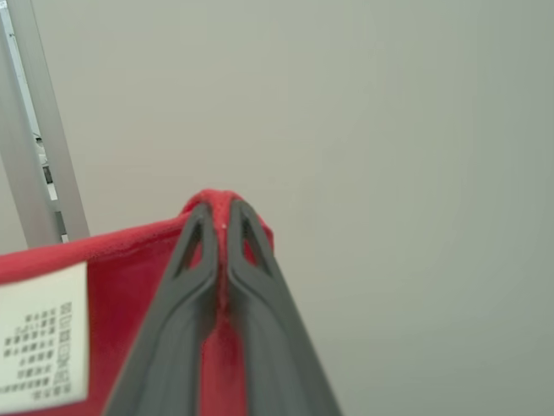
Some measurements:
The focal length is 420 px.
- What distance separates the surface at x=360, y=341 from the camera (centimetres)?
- About 52.8 cm
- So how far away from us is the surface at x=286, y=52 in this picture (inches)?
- About 19.6 in
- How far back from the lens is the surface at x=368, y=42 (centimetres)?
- About 50.3 cm
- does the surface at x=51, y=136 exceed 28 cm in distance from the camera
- Yes
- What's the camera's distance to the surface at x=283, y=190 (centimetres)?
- About 50.7 cm
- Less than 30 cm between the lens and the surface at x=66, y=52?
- No
